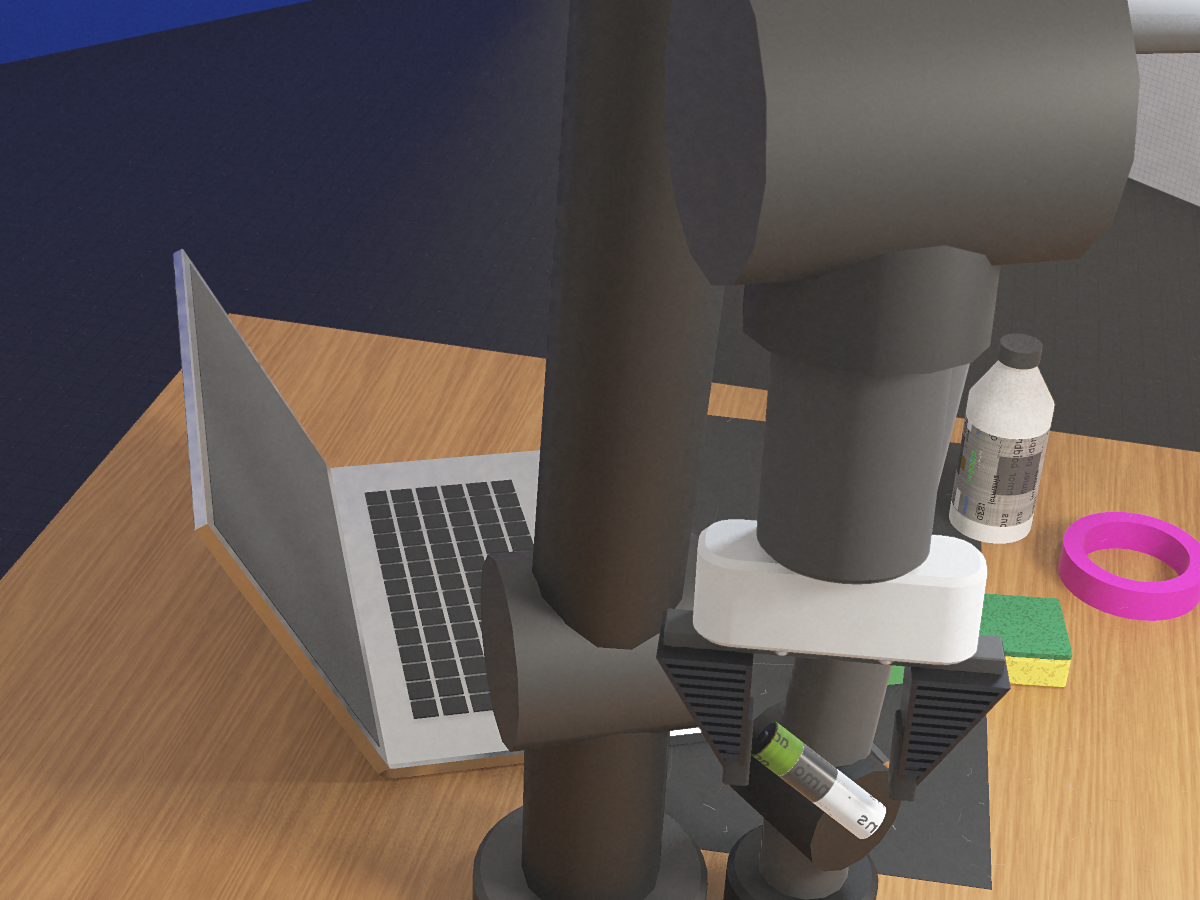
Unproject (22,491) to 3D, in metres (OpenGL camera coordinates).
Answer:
(-0.870, -0.063, -2.843)

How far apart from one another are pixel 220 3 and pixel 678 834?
3.935 m

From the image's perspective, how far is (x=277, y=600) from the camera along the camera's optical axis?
1087 mm

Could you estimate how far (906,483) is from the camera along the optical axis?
1.894 ft

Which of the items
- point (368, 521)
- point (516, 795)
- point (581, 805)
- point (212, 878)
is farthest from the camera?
point (368, 521)

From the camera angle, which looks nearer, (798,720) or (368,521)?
(798,720)

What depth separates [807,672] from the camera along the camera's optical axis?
972 mm

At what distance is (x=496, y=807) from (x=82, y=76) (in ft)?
11.551

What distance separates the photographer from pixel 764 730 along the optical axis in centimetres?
65.1

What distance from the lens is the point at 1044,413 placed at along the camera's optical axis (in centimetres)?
135.1

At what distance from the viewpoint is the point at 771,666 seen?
1264 millimetres

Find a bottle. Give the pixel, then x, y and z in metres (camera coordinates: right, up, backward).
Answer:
[1003,446], at (0.290, 0.003, -1.357)

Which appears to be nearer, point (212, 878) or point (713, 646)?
point (713, 646)

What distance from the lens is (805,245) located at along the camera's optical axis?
51.9 cm

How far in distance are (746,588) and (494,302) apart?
2.853 metres

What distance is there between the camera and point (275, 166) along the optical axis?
391.2 cm

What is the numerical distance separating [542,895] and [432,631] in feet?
0.914

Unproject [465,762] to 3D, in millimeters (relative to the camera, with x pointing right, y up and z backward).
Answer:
(-83, -192, -1158)
